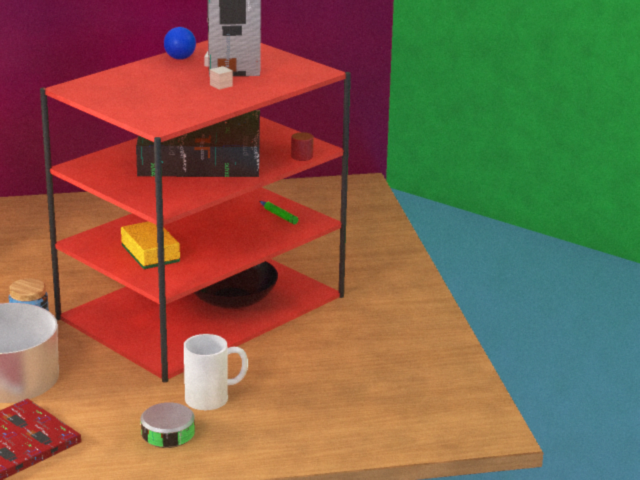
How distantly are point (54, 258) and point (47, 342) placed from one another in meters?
0.236

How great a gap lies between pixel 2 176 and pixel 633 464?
1.604m

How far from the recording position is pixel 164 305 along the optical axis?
2.458 metres

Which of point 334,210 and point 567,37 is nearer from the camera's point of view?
point 334,210

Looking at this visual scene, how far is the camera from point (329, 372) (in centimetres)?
256.2

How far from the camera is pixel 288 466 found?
2.312 meters

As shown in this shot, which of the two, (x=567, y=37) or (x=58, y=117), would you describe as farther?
(x=567, y=37)

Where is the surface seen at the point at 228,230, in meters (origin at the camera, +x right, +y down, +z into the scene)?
(-0.164, -0.017, 2.700)

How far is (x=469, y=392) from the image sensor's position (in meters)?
2.513

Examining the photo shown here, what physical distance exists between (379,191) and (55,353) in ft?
3.199

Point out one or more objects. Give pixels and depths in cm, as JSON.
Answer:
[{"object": "ball", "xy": [179, 43], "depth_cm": 261.9}, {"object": "marker", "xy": [280, 212], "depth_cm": 274.3}]

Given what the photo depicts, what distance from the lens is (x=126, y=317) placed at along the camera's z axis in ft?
8.862

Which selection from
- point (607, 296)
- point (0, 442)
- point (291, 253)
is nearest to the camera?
point (0, 442)

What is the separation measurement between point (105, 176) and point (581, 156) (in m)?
2.239

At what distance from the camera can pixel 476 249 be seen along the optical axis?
4.547m

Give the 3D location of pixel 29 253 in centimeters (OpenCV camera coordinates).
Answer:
(-56.8, 2.6, 294.0)

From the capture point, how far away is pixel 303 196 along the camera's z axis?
10.505 ft

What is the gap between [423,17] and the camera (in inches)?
182.09
